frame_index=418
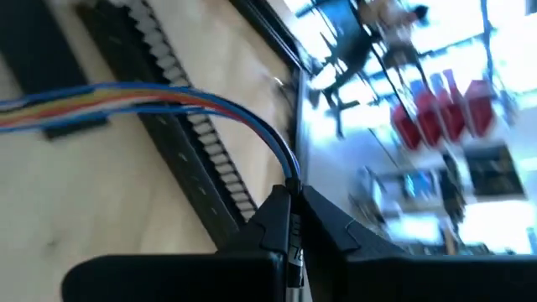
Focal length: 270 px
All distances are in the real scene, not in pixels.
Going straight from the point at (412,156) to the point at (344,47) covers 5.0ft.
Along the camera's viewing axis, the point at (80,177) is 0.8ft out.
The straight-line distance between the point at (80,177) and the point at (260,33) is 1.3ft.
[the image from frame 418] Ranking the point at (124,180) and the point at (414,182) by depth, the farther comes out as the point at (414,182).
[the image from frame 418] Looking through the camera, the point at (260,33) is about 1.7ft away.
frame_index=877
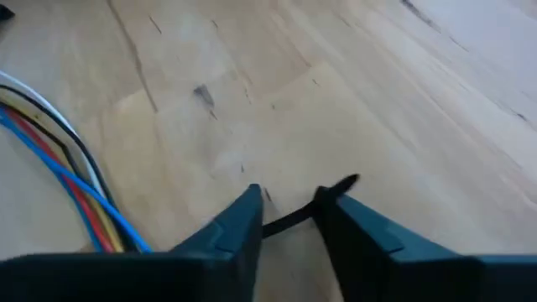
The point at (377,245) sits 0.2ft from the camera.
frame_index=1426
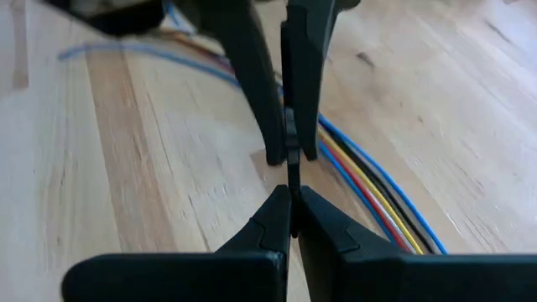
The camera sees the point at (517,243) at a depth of 0.5ft.
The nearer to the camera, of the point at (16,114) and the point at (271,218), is the point at (271,218).
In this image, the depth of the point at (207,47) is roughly 0.7ft.
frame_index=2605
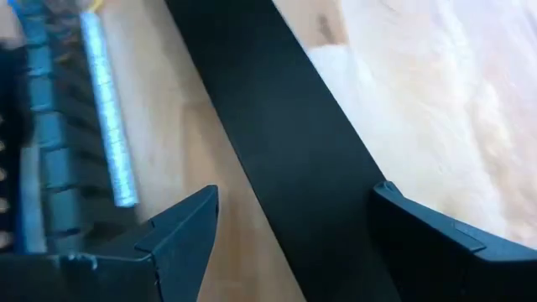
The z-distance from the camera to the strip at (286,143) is 0.3ft.
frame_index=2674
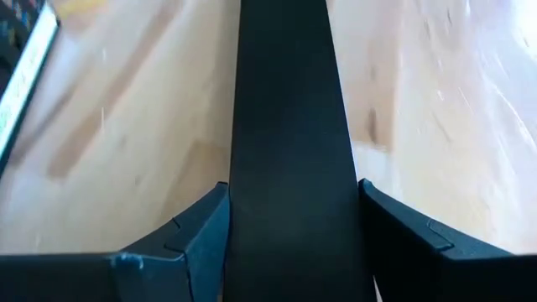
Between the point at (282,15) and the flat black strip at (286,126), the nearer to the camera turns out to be the flat black strip at (286,126).
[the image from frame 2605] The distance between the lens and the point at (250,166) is 0.3ft.
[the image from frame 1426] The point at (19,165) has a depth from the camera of 0.6ft.
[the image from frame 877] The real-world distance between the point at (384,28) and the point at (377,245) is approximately 0.4ft.
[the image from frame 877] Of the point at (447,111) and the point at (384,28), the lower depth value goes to the point at (447,111).
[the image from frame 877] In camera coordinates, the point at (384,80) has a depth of 0.4ft.
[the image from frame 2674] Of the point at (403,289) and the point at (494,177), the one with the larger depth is the point at (494,177).
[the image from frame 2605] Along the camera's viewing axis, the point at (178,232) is 0.2ft out.
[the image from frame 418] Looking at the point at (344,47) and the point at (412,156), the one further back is the point at (412,156).
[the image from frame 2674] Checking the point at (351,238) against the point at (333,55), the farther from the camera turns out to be the point at (333,55).
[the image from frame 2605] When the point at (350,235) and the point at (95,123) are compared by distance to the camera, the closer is the point at (350,235).
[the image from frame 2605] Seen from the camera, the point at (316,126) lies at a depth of 0.3ft.
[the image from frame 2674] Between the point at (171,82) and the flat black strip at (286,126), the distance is 0.2ft.
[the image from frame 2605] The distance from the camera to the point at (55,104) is 0.3ft.
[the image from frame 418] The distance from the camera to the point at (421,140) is 10.9ft.
